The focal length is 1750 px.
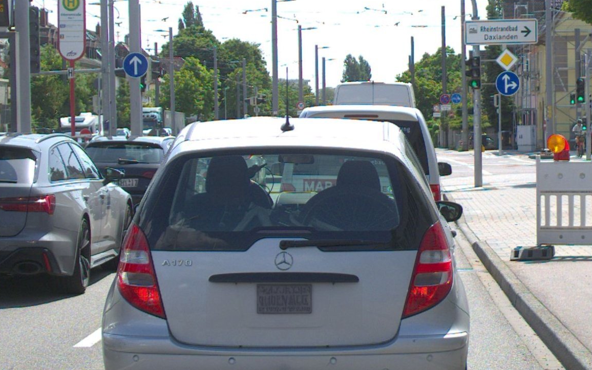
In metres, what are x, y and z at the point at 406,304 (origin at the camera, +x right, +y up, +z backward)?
(0.50, -0.53, -7.87)

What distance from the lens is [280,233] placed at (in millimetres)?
8621

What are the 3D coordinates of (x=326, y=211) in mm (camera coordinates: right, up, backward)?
(155, -133, -8807)

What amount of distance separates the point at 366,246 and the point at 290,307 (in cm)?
44

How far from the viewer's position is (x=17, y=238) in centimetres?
1521

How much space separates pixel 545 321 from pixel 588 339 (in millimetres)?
1792

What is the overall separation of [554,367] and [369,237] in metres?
3.83

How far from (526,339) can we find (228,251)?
17.6ft

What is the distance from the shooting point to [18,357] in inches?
463

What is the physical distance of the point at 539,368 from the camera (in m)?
11.2

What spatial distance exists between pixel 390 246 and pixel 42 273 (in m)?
7.91

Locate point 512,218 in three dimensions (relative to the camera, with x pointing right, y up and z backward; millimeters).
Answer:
(3544, -553, -28615)

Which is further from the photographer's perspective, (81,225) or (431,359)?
(81,225)

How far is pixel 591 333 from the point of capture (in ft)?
40.4

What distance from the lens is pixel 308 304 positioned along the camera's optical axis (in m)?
7.88

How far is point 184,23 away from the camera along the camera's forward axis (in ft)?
135

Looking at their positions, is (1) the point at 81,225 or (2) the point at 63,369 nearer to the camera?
(2) the point at 63,369

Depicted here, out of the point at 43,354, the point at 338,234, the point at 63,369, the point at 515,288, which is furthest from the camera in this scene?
the point at 515,288

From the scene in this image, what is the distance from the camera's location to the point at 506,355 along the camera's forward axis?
39.0 ft

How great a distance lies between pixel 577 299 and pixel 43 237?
4.59 meters

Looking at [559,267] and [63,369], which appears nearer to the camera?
[63,369]

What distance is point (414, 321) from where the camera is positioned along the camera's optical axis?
311 inches

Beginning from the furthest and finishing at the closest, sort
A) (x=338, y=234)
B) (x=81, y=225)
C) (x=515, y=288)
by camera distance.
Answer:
1. (x=515, y=288)
2. (x=81, y=225)
3. (x=338, y=234)
